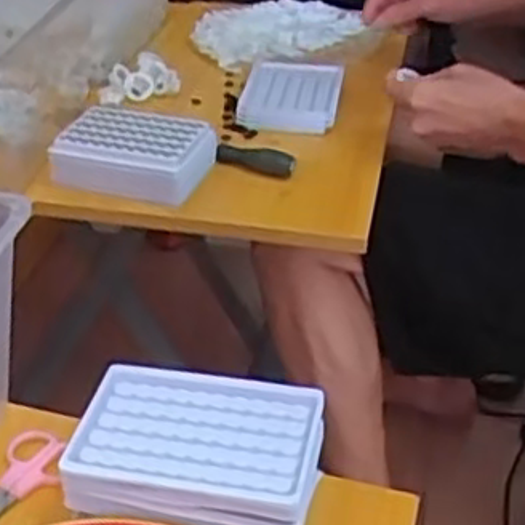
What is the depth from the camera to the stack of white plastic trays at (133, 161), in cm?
87.6
